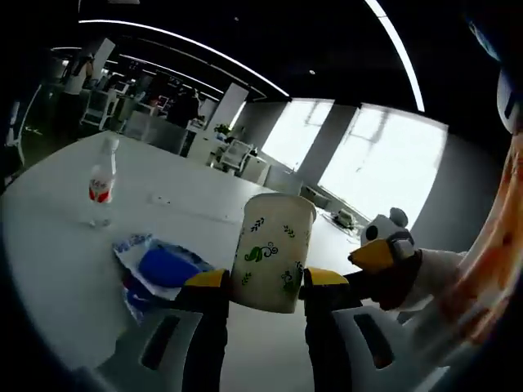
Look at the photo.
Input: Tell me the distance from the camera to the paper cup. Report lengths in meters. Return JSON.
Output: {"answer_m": 0.106}
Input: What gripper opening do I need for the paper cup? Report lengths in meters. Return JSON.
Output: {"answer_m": 0.047}
